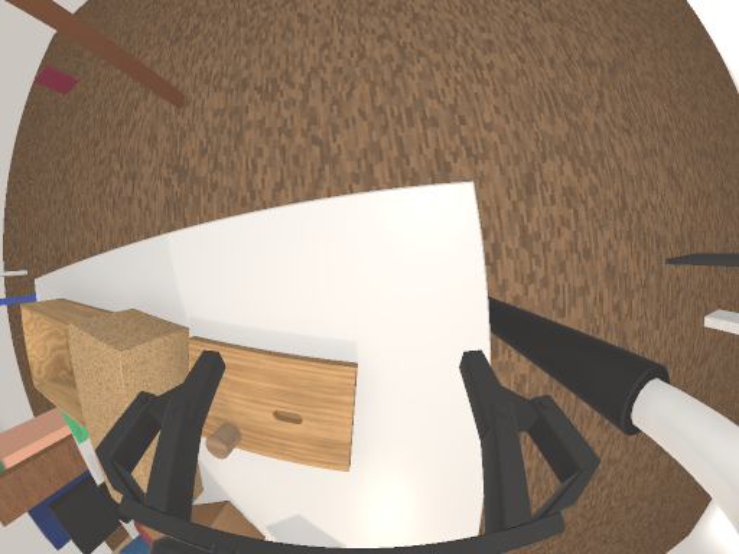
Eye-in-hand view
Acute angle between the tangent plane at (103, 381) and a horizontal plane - 0°
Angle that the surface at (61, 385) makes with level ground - 90°
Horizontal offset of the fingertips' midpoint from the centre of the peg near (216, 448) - 191 millimeters
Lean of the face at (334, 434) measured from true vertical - 90°
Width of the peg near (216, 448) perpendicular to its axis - 25 millimeters
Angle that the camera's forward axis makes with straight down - 5°
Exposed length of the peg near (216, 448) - 30 millimeters
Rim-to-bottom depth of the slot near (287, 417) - 9 millimeters
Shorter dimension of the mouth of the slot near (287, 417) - 11 millimeters
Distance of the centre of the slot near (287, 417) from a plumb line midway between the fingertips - 125 millimeters
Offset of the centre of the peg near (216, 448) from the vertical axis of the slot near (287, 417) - 72 millimeters
